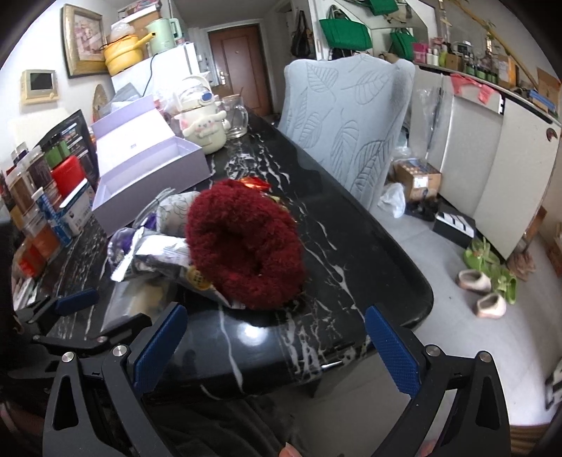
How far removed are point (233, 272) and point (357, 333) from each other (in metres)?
0.104

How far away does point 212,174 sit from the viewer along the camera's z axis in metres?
0.372

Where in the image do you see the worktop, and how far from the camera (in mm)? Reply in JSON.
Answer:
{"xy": [351, 253], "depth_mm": 202}

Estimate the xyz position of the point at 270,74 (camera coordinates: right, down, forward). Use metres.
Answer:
(-0.113, -2.923, 3.016)

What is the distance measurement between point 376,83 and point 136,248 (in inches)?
17.20

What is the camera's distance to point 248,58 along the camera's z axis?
2820 millimetres

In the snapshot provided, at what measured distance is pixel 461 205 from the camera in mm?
1077

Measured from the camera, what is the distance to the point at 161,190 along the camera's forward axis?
320 millimetres

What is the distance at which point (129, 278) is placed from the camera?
6.35 inches

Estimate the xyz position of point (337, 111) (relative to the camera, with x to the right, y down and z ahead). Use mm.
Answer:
(135, -284, 403)

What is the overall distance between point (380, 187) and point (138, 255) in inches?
15.34

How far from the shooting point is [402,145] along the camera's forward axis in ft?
4.532

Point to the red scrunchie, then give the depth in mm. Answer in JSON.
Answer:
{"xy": [246, 246], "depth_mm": 157}

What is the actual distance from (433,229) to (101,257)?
1546 mm

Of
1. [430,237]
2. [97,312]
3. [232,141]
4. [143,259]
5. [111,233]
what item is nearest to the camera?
[143,259]

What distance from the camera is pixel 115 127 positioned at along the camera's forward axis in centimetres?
46.9

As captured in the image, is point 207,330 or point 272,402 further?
point 272,402

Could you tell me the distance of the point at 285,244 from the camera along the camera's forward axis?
0.151 metres

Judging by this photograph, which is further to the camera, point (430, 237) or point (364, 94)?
point (430, 237)
